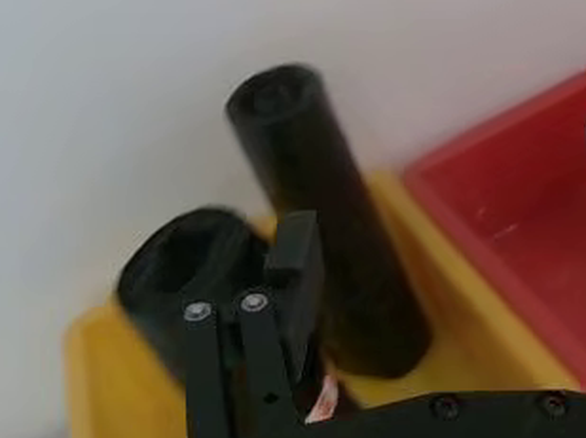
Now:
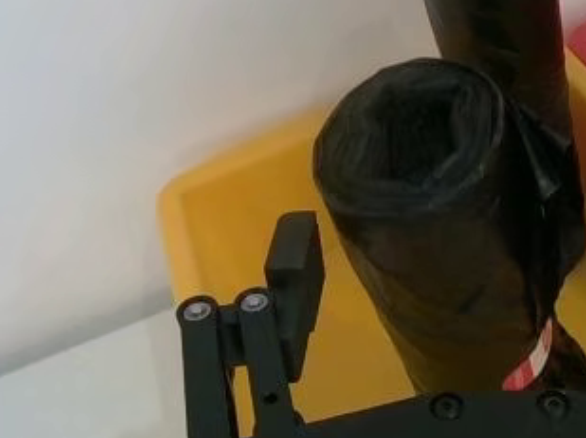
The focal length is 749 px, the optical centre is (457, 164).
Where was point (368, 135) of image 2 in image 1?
[157, 264]
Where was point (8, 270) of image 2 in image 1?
out of view
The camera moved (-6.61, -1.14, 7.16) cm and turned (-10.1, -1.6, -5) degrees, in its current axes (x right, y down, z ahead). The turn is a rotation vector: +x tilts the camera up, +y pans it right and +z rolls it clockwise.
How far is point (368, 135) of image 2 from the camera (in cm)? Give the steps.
In image 1: (157, 264)
Lens distortion: small
Without the rotation = (157, 264) rotated by (10.1, 1.6, 5) degrees = (181, 106)
Disparity in x = 181 - 368 = -187 px
Pixels from centre = 181 - 457 = -276 px
Depth = (focal length · move right - pixels from centre · move ahead) / disparity = (749 · (-6.61) - (-276) · 7.16) / (-187) = (-4950.89 - (-1976.16)) / (-187) = -2974.73 / (-187) = 15.9 cm
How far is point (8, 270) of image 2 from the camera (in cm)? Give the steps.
In image 1: out of view, so can't triangulate
Depth ≈ 31.6 cm
